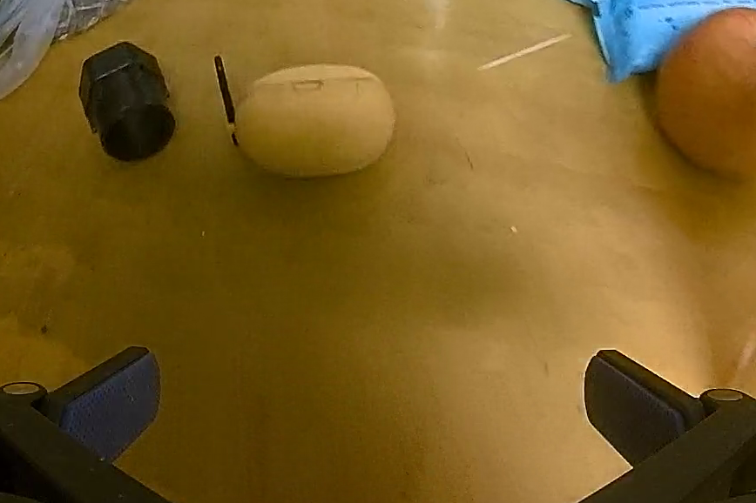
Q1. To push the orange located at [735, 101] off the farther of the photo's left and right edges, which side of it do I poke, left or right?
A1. Right

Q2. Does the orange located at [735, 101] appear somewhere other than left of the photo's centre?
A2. Yes

